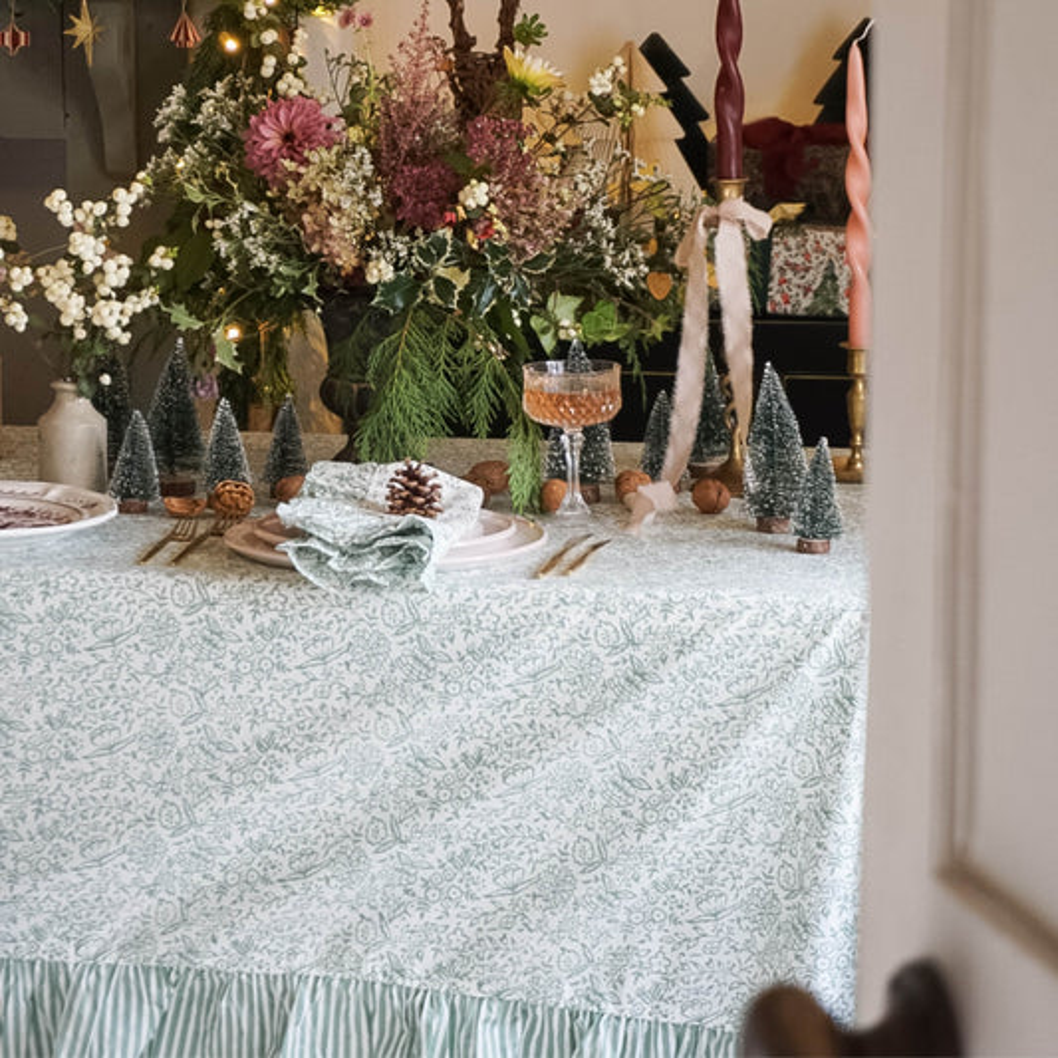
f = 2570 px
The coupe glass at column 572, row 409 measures 0.3 feet across.
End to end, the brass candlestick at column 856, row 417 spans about 0.4 feet.
